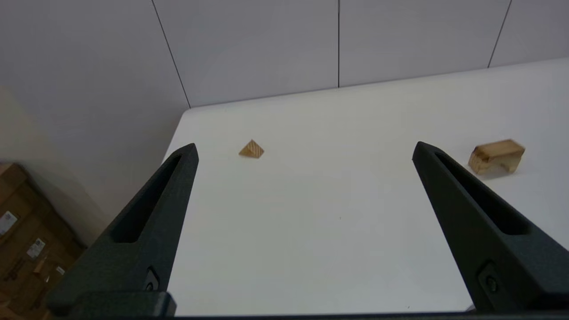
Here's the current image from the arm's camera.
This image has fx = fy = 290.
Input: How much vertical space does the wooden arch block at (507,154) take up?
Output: 4.9 centimeters.
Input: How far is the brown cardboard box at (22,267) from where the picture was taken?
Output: 90.3 centimeters.
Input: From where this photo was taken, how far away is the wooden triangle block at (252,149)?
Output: 56.8 centimeters.
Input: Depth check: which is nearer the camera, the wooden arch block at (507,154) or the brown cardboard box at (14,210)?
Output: The wooden arch block.
